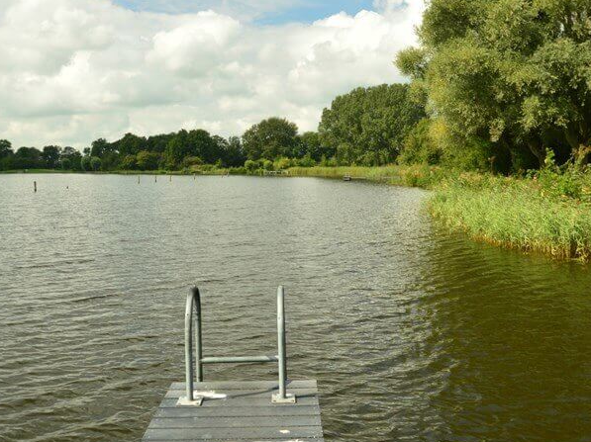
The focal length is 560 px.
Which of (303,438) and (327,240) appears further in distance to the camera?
(327,240)

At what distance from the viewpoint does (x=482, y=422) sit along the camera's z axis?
344 inches

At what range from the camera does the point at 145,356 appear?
11.7 meters

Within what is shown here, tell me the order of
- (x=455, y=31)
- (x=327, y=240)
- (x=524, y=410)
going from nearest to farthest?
(x=524, y=410), (x=327, y=240), (x=455, y=31)

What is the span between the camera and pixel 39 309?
15.4m

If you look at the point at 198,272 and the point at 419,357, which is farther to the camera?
the point at 198,272

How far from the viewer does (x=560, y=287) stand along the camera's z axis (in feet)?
56.7

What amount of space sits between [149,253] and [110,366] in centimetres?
1451

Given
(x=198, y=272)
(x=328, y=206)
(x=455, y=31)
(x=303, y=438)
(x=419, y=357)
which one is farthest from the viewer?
(x=328, y=206)

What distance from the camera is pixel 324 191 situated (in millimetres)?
76725

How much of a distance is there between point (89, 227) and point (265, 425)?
32.0 metres

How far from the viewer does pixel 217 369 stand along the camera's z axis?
11.2m

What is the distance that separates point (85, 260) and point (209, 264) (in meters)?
5.40

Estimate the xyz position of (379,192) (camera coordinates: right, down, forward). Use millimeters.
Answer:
(10216, -3515, 69370)

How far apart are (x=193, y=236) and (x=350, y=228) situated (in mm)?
9451

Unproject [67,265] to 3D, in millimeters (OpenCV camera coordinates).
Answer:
(-9123, 1788, 21976)

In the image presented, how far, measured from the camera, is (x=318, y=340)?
42.0ft

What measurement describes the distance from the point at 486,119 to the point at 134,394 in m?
29.1

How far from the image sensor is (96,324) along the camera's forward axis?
45.6ft

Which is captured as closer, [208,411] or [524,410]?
[208,411]

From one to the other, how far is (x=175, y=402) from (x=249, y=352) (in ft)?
18.1

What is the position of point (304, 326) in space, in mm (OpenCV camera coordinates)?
(207, 2614, 13928)

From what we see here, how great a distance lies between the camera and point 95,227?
35.1 meters
